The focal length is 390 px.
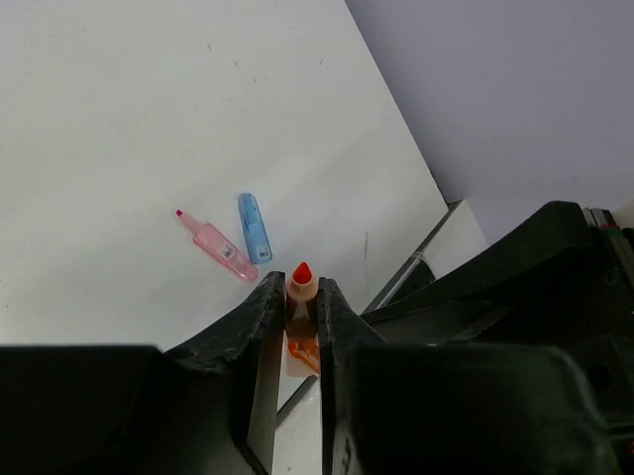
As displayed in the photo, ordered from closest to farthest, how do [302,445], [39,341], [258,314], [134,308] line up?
[258,314] → [39,341] → [134,308] → [302,445]

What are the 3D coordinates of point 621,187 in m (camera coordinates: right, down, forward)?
(0.454, -0.080, 0.574)

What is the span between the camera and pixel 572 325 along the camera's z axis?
140mm

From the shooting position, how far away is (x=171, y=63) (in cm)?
43.2

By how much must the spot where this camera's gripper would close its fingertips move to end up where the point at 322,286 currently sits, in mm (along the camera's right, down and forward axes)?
(8, -2, -21)

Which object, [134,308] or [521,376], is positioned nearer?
[521,376]

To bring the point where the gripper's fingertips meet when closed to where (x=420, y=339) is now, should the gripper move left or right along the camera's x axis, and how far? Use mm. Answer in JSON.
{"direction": "right", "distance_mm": 59}

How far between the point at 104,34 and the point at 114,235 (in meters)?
0.21

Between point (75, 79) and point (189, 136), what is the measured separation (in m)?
0.12

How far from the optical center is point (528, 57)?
553 millimetres

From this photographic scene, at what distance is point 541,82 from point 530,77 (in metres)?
0.02

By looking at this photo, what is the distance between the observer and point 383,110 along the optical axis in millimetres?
653

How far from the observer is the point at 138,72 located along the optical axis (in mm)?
408

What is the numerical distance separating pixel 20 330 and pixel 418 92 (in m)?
0.65

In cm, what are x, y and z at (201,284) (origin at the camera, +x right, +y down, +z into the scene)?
(-12.4, 4.7, 41.6)

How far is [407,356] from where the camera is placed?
3.4 cm

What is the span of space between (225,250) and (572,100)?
0.53 m

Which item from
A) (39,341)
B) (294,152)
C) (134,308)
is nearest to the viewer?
(39,341)

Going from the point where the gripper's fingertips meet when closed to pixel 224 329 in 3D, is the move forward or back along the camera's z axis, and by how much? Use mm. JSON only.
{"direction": "back", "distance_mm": 58}

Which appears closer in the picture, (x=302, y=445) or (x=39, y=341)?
(x=39, y=341)

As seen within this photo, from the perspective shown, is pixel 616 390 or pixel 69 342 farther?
pixel 69 342

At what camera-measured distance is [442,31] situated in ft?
1.98

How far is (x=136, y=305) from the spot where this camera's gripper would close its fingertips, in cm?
28.5

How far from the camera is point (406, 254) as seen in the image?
63.6 centimetres

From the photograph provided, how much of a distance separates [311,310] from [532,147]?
620 millimetres

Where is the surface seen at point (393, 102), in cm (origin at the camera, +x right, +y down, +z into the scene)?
(13.3, -24.1, 67.4)

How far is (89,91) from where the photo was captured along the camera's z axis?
37.6 cm
